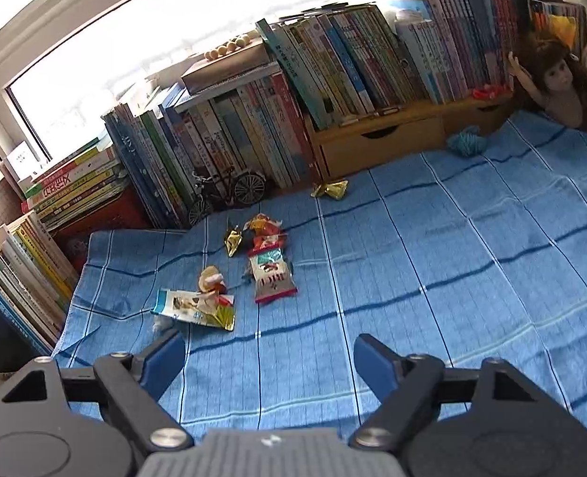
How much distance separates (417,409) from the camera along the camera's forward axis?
0.216ft

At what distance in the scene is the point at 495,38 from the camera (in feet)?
1.77

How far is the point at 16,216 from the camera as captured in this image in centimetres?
70.8

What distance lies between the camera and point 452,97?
1.966 ft

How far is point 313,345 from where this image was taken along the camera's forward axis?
0.40 metres

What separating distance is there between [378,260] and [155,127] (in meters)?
0.46

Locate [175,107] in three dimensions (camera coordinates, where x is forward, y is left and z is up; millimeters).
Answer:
(583, 211, 240)

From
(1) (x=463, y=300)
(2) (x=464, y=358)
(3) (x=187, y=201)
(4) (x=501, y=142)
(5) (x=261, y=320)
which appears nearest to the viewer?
(2) (x=464, y=358)

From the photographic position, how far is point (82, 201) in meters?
0.62

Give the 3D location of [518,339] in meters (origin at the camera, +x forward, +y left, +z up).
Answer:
(0.318, -0.250, -0.107)

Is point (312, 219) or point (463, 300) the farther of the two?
point (312, 219)

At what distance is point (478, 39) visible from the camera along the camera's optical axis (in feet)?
1.78

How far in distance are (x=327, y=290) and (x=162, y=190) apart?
1.290 ft

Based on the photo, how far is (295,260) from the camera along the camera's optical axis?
529 mm

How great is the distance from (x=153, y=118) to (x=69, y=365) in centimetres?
45.5

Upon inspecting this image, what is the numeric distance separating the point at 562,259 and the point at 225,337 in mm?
474

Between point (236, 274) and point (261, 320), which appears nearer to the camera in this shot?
point (261, 320)

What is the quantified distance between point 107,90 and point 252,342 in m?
0.74

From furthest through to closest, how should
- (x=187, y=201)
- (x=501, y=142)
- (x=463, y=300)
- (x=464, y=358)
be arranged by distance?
(x=187, y=201) > (x=501, y=142) > (x=463, y=300) > (x=464, y=358)

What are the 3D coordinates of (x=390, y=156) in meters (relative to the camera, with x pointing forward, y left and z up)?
(0.647, -0.187, 0.158)

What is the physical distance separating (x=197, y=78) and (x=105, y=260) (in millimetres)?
389

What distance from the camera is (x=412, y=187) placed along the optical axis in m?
0.57

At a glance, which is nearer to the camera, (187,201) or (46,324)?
(46,324)
